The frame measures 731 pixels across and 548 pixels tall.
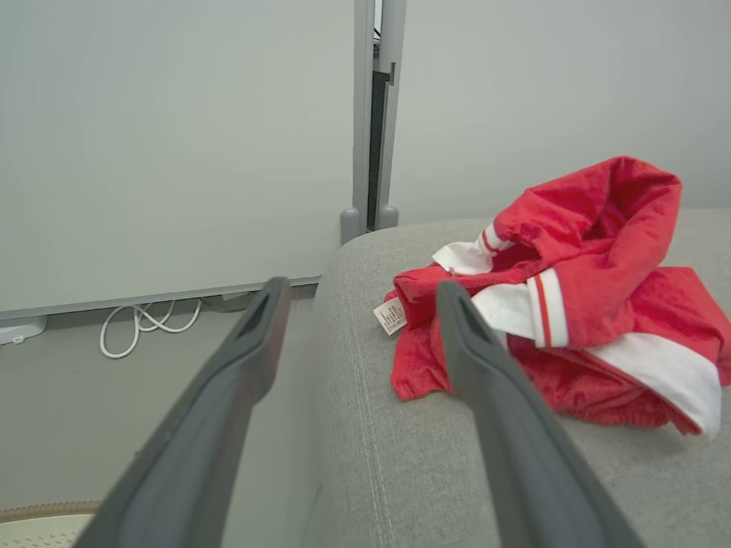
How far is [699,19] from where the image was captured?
622 mm

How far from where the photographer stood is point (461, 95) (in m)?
0.64

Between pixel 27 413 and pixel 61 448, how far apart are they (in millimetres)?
114

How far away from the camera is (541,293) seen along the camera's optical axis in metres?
0.21

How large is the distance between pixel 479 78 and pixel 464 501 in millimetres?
639

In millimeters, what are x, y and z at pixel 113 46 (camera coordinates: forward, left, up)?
(498, 352, 318)

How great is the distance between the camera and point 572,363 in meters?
0.23

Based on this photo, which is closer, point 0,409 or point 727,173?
point 0,409

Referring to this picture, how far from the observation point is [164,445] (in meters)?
0.06

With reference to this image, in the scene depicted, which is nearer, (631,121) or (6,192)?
(6,192)

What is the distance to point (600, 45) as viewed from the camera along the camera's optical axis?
24.55 inches

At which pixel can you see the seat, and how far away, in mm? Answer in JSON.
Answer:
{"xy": [643, 488], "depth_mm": 211}

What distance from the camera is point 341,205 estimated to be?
2.399ft

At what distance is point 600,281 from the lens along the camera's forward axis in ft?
0.67

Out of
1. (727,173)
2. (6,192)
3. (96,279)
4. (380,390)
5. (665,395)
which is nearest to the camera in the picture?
(665,395)

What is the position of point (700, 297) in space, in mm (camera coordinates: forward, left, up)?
(224, -208, -15)

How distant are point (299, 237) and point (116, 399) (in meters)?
0.44

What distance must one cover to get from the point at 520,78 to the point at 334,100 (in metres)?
0.33
